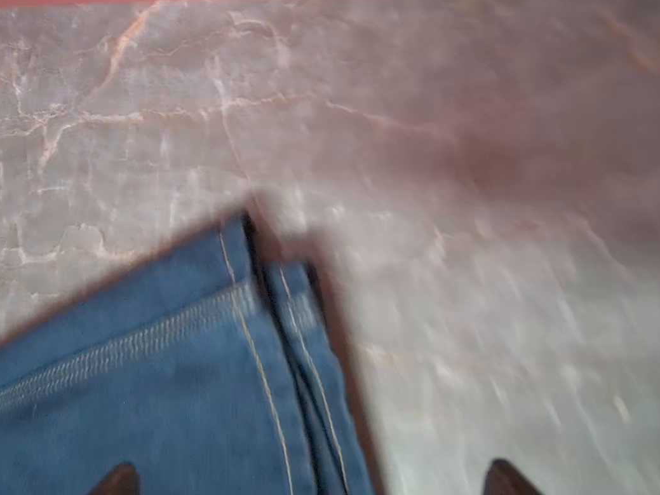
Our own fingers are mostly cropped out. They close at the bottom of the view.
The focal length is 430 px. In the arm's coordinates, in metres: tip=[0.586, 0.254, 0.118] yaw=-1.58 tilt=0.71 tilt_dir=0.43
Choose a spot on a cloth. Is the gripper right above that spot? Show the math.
Cloth: pixel (182, 376)
Going straight down, the gripper lands at: (375, 411)
Gap right in the picture ≈ -0.090 m
Gap up in the picture ≈ 0.011 m
Picture right, in the arm's axes = (cos(yaw), sin(yaw)) = (cos(-1.58), sin(-1.58)) = (-0.009, -1.000)
Picture up, in the arm's axes = (-sin(yaw), cos(yaw)) = (1.000, -0.009)
Move = gap right · picture right + gap up · picture up = -0.090 · (-0.009, -1.000) + 0.011 · (1.000, -0.009) = (0.012, 0.090) m
Target = tip + move = (0.586, 0.254) + (0.012, 0.090) = (0.598, 0.344) m
Distance to move = √(0.012² + 0.090²) = 0.091 m
Lined up (within 0.02 m)? 0.091 ≥ 0.02, so no
